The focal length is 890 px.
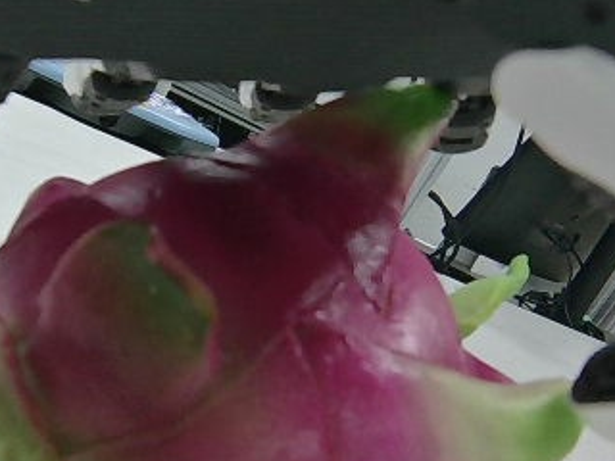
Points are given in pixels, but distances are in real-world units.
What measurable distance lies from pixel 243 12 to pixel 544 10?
3.0cm

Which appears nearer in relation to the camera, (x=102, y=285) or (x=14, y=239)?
(x=102, y=285)

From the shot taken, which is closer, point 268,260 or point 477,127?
point 268,260

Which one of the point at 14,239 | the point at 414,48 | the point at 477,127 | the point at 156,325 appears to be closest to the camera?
the point at 414,48

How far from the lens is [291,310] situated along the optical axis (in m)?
0.14

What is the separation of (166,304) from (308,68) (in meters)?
0.05

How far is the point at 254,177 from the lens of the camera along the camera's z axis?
0.16 m

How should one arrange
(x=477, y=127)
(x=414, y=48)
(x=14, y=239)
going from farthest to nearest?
(x=477, y=127)
(x=14, y=239)
(x=414, y=48)

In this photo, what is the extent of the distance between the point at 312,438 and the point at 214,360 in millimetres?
19

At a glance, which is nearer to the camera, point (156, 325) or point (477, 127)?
point (156, 325)

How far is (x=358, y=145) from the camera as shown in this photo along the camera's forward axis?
17.3 cm

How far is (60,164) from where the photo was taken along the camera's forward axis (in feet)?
1.67

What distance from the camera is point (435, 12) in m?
0.09

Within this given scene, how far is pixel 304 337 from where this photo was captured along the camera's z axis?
139 millimetres

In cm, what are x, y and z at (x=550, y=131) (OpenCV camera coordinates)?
(2.4, -1.0, 9.3)

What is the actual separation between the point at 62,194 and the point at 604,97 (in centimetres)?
11.1

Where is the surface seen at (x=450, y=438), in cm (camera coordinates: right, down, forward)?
(2.3, 3.4, 14.4)

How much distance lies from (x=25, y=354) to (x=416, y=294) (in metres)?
0.07

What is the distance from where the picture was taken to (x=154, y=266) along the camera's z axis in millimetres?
135

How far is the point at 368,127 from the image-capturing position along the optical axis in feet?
0.58

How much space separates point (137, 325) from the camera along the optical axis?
0.428 feet

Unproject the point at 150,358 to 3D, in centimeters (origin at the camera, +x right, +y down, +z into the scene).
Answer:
(-2.3, 1.9, 12.9)

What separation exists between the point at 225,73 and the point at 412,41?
0.87 inches
